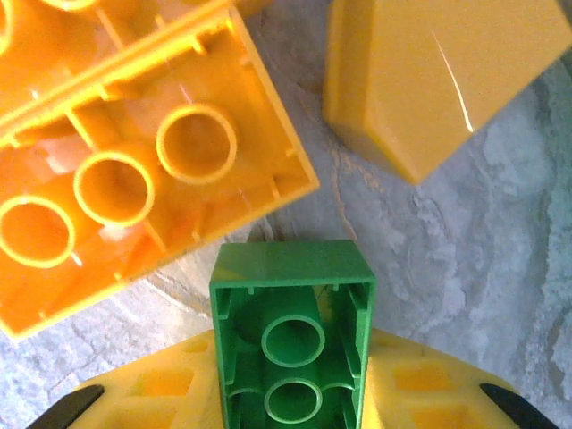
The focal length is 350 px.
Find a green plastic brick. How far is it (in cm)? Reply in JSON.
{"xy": [292, 301], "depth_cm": 7.4}
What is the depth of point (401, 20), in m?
0.05
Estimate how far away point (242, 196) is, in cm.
6.8
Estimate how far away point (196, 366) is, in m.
0.07
